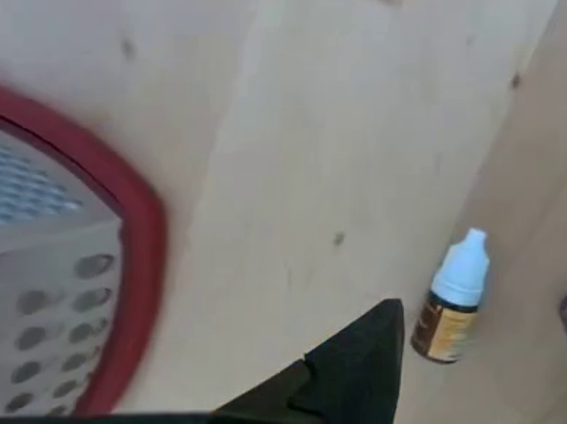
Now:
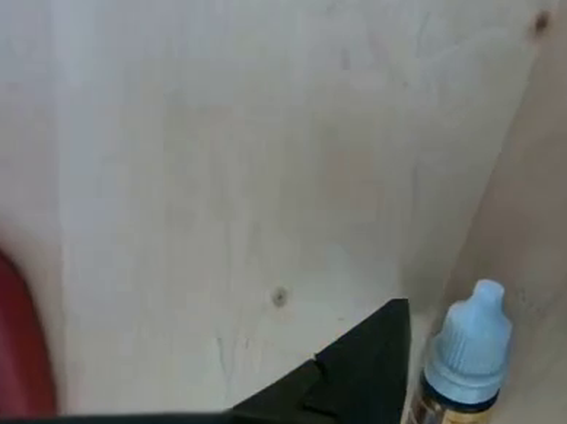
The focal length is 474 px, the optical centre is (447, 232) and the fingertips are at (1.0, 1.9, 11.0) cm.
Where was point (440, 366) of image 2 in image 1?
[443, 281]
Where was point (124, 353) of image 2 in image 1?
[222, 273]
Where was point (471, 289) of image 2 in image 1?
[465, 235]
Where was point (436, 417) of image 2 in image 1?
[437, 315]
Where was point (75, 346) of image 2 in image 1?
[188, 266]
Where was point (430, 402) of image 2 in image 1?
[434, 305]
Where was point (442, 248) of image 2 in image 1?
[448, 208]
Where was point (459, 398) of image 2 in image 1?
[455, 300]
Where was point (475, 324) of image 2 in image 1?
[466, 258]
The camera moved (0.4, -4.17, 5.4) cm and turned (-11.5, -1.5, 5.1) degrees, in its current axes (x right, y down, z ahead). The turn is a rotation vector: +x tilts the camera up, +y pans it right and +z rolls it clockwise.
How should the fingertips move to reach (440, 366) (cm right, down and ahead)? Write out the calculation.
Same point in image 1: (443, 281)
Lens distortion: small
Without the rotation = (443, 281) rotated by (11.5, 1.5, -5.1) degrees = (456, 185)
Disparity in y = 185 − 366 = -181 px
Pixels from centre = 185 − 232 = -47 px
Depth = (focal length × move down − pixels from centre × move ahead) ÷ disparity = (474 × (-4.17) − (-47) × 5.4) ÷ (-181) = (-1976.58 − (-253.8)) ÷ (-181) = -1722.78 ÷ (-181) = 9.5 cm
Right of the camera = (x − centre x) × depth ÷ focal length = (440 − 447) × 9.5 ÷ 474 = -0.1 cm
Down from the camera = (y − centre y) × depth ÷ focal length = (366 − 232) × 9.5 ÷ 474 = 2.7 cm
From the fingertips = (right, down, depth) − fingertips = (-0.1, 2.7, 9.5) − (1.0, 1.9, 11.0) = (-1.1, 0.8, -1.5) cm
Between the fingers? yes
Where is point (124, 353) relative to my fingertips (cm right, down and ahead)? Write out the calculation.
Same point in image 1: (222, 273)
Lens distortion: small
Without the rotation = (222, 273) rotated by (11.5, 1.5, -5.1) degrees = (238, 197)
Disparity in y = 197 − 353 = -156 px
Pixels from centre = 197 − 232 = -35 px
Depth = (focal length × move down − pixels from centre × move ahead) ÷ disparity = (474 × (-4.17) − (-35) × 5.4) ÷ (-156) = (-1976.58 − (-189)) ÷ (-156) = -1787.58 ÷ (-156) = 11.5 cm
Right of the camera = (x − centre x) × depth ÷ focal length = (124 − 447) × 11.5 ÷ 474 = -7.8 cm
Down from the camera = (y − centre y) × depth ÷ focal length = (353 − 232) × 11.5 ÷ 474 = 2.9 cm
From the fingertips = (right, down, depth) − fingertips = (-7.8, 2.9, 11.5) − (1.0, 1.9, 11.0) = (-8.8, 1.0, 0.5) cm
Between the fingers? no
